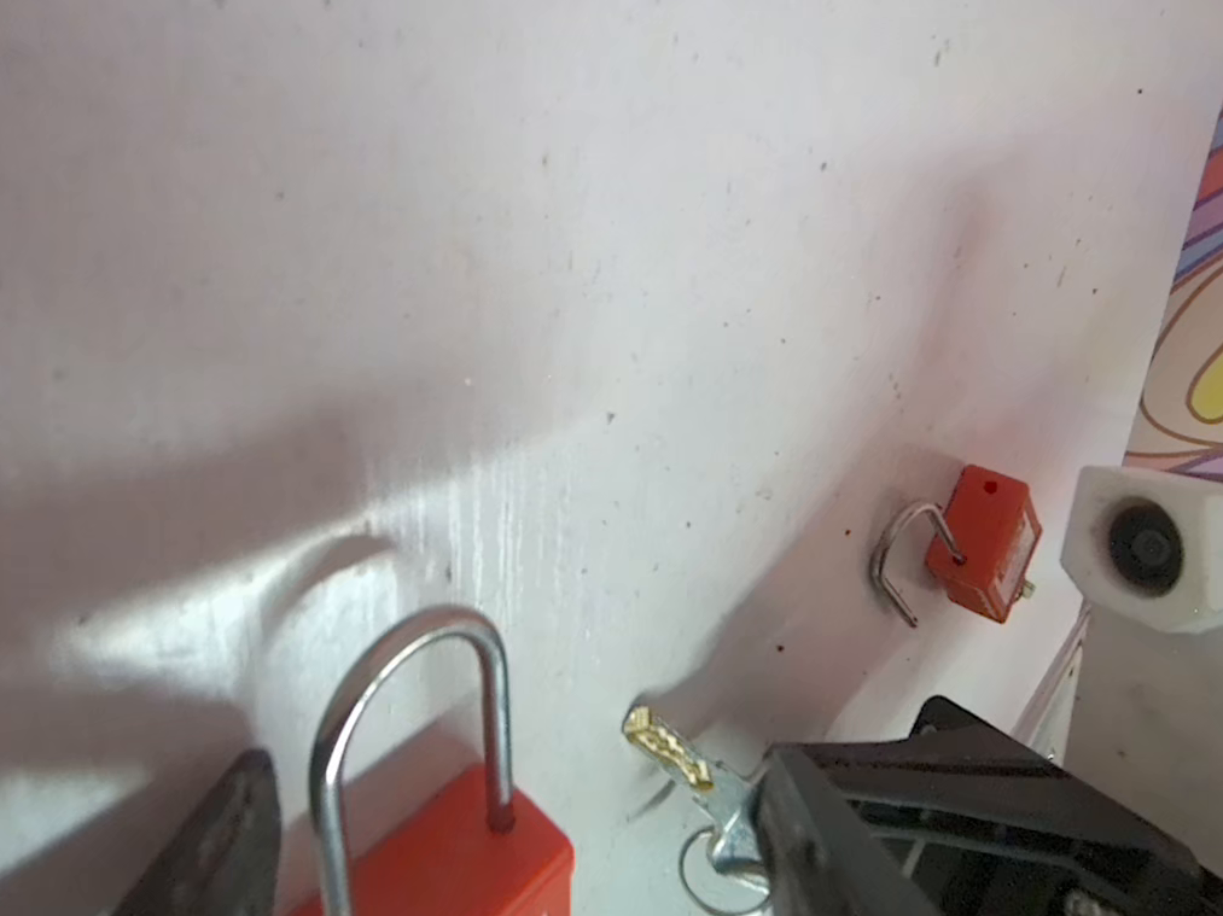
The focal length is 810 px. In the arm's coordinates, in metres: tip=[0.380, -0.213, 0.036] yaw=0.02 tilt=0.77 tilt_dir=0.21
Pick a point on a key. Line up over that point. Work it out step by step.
Key: pixel (670, 744)
Spot straight below the gripper: (385, 693)
Error right in the picture ≈ 0.067 m
Error up in the picture ≈ -0.051 m
Picture right, in the arm's axes = (cos(yaw), sin(yaw)) = (cos(0.02), sin(0.02)) = (1.000, 0.020)
Picture up, in the arm's axes = (-sin(yaw), cos(yaw)) = (-0.020, 1.000)
Move = error right × picture right + error up × picture up = 0.067 × (1.000, 0.020) + (-0.051) × (-0.020, 1.000) = (0.068, -0.050) m
Goal = tip + move = (0.380, -0.213) + (0.068, -0.050) = (0.448, -0.263) m
Distance to move = √(0.068² + (-0.050)²) = 0.084 m
Lined up before the move (within 0.02 m)? 0.084 ≥ 0.02, so no
